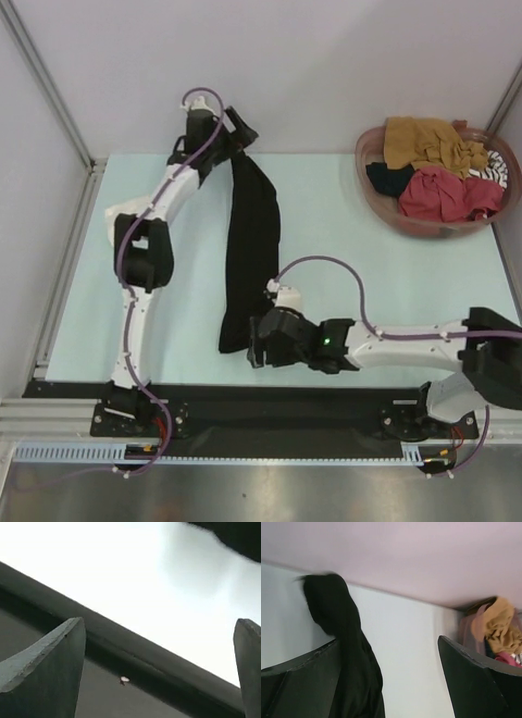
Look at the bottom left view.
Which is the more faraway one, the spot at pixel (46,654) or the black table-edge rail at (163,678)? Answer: The black table-edge rail at (163,678).
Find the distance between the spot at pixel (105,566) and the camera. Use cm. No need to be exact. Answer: Roughly 24 cm.
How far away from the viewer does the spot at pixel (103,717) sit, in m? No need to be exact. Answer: Roughly 0.26 m.
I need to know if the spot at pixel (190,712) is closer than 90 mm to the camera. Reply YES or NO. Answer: NO.
